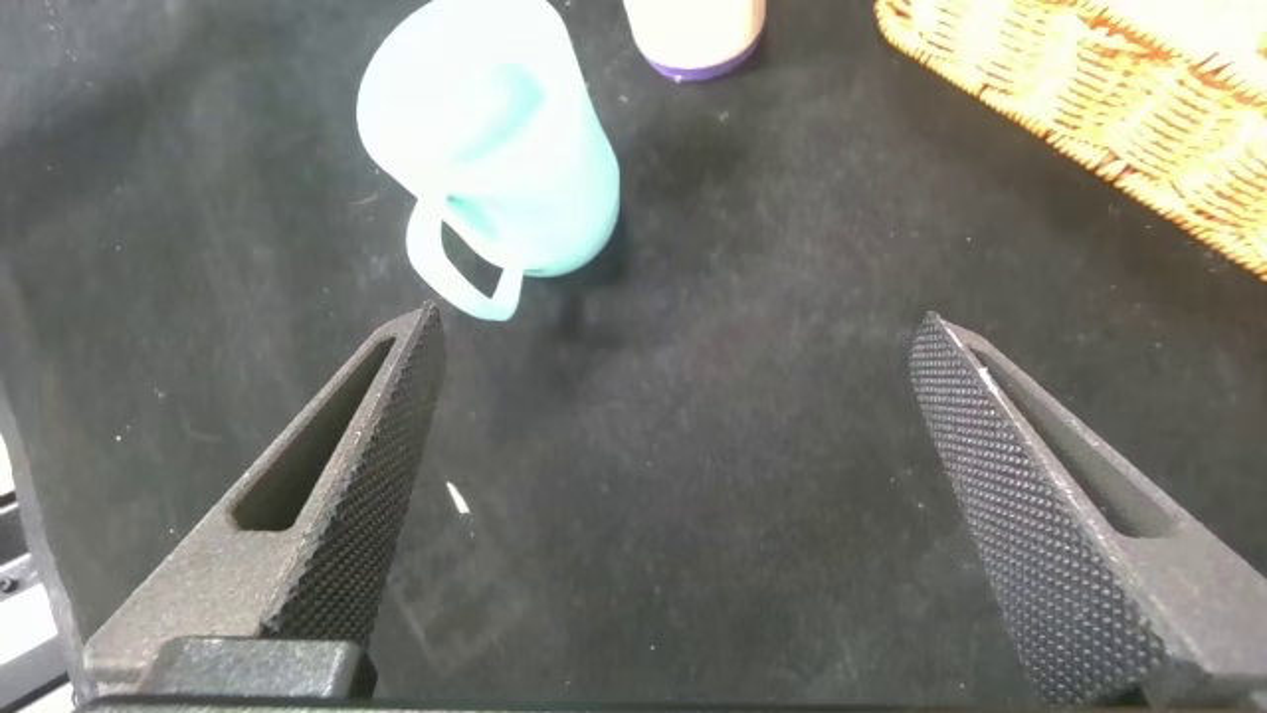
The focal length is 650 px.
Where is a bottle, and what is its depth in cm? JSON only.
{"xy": [697, 36], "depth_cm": 28.4}
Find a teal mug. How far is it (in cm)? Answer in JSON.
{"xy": [478, 161], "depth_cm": 21.3}
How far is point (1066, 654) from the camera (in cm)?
7.8
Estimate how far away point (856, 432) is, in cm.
23.8
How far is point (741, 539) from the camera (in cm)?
23.7
